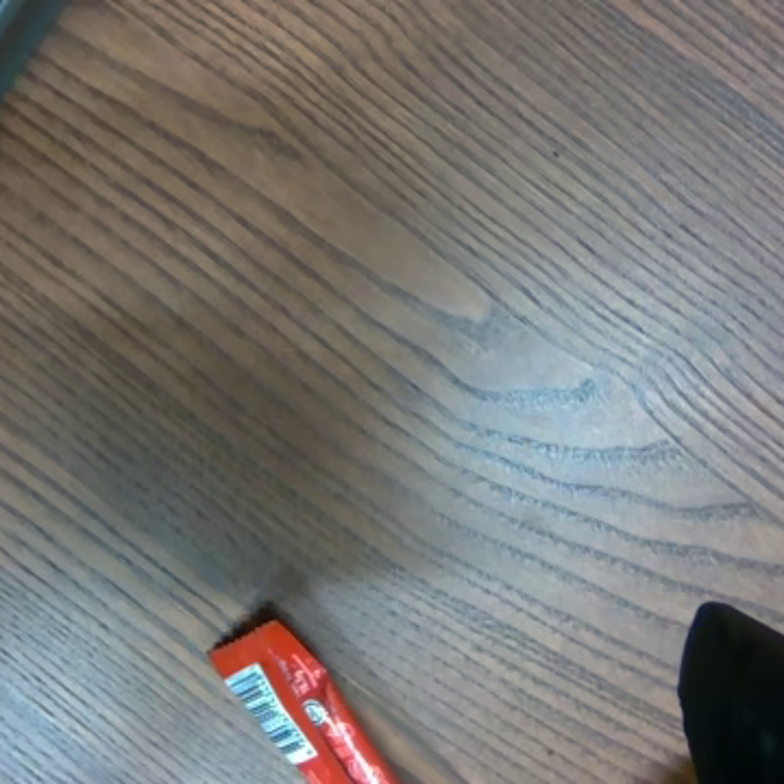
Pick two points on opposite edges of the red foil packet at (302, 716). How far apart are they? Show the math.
Real size ~ 2.5 cm
Endpoints: (273, 740), (336, 690)
Size in the image = sqrt((336 - 273)**2 + (740 - 690)**2) = 80 px
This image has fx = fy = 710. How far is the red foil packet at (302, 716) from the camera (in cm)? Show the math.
Distance = focal length * real size / size in the image = 710 * 2.5 / 80 = 22.2 cm
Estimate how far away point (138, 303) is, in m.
0.220
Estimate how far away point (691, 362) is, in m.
0.215
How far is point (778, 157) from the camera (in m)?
0.208
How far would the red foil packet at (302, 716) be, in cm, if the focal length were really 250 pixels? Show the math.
Distance = focal length * real size / size in the image = 250 * 2.5 / 80 = 7.8 cm
